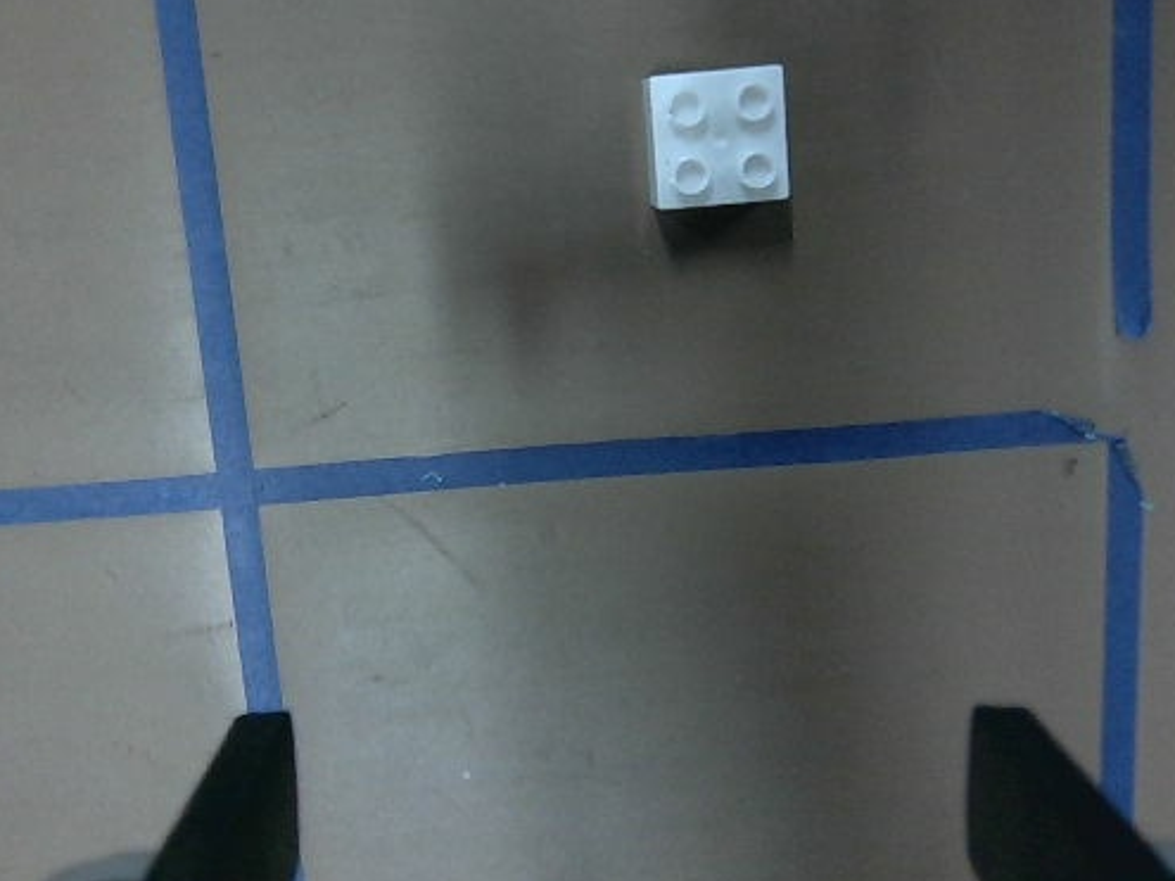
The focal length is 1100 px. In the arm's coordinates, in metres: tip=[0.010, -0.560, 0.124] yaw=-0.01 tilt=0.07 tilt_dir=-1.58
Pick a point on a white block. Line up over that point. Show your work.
White block: pixel (718, 134)
Going straight down, the gripper lands at: (597, 450)
Offset right in the image ≈ 0.028 m
Offset up in the image ≈ 0.085 m
Image right, in the arm's axes = (cos(yaw), sin(yaw)) = (cos(-0.01), sin(-0.01)) = (1.000, -0.010)
Image up, in the arm's axes = (-sin(yaw), cos(yaw)) = (0.010, 1.000)
Move = offset right × image right + offset up × image up = 0.028 × (1.000, -0.010) + 0.085 × (0.010, 1.000) = (0.029, 0.085) m
Target = tip + move = (0.010, -0.560) + (0.029, 0.085) = (0.039, -0.475) m
Length of the move = √(0.029² + 0.085²) = 0.090 m
Lined up to begin with (within 0.02 m)? 0.090 ≥ 0.02, so no
